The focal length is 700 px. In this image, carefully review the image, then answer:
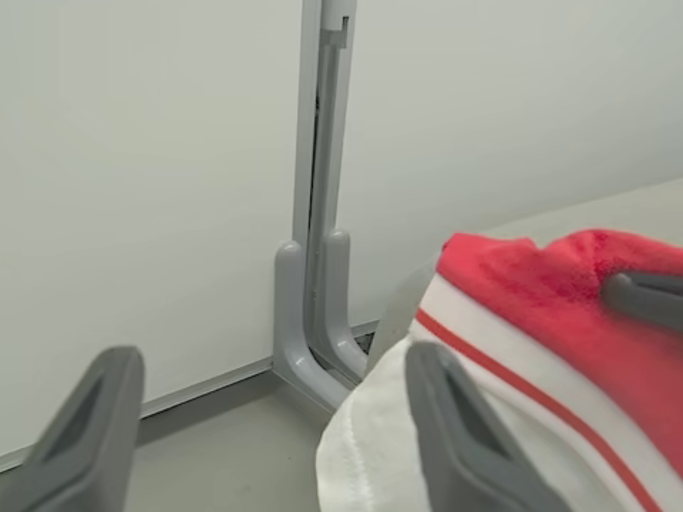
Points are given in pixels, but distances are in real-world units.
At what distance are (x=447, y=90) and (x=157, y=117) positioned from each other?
1.387 feet

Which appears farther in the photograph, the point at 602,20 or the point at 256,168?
the point at 602,20

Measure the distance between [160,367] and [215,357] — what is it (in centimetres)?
7.9

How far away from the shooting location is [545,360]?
181 mm

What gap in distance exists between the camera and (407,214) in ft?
3.31

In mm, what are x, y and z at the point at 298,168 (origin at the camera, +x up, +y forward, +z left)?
(105, 848, 52)

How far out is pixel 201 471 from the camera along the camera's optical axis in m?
0.83

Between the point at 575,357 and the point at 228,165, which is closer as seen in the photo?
the point at 575,357

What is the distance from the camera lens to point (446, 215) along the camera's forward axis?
1057 mm

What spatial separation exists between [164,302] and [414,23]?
0.46m

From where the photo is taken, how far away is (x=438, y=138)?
38.78 inches

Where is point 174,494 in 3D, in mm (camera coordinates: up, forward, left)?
(-283, 794, 198)

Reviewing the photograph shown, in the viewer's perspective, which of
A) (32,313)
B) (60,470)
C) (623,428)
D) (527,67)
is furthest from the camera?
(527,67)

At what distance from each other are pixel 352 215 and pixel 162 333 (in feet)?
0.98

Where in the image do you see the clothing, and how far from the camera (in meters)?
(668,448), 0.166 meters

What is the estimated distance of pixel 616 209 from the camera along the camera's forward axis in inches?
27.87

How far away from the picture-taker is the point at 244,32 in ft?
2.41

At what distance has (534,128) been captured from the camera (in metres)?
1.11
